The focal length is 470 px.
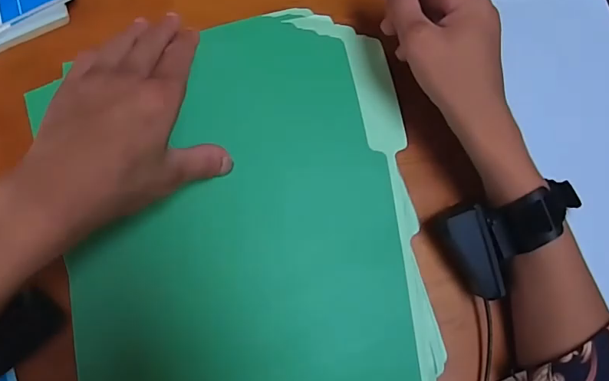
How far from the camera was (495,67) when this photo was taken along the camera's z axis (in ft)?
0.986

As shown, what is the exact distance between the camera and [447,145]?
361 millimetres

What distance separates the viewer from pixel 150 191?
0.845 ft

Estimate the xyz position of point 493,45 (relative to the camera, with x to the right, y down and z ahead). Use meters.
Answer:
(0.135, -0.101, 0.298)

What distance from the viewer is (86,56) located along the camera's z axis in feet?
0.904

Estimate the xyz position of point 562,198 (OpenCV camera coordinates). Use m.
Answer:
(0.182, -0.001, 0.293)

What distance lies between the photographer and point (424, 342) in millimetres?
315

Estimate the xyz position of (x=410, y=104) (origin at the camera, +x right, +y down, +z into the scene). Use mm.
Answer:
(85, -67, 360)

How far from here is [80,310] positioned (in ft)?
0.943

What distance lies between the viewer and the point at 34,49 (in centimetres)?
32.6

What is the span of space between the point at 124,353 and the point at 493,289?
0.264 m

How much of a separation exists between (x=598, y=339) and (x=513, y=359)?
0.257 feet

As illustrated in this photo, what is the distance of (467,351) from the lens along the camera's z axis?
0.333 meters

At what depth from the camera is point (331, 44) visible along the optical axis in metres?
0.363
